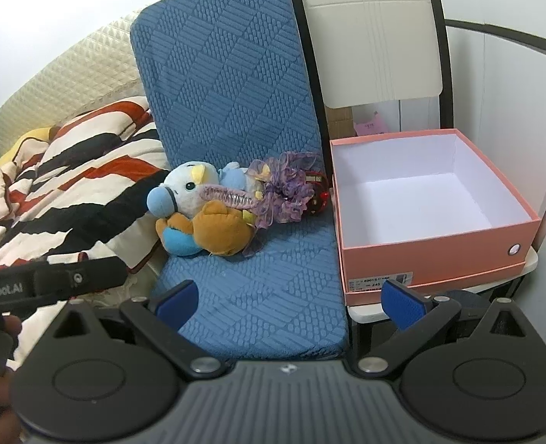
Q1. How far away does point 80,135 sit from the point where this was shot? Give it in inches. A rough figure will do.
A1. 33 in

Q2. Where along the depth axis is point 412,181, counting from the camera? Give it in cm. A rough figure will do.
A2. 60 cm

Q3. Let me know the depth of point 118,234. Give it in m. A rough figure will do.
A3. 0.48 m

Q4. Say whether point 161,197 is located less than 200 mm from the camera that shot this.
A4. Nope

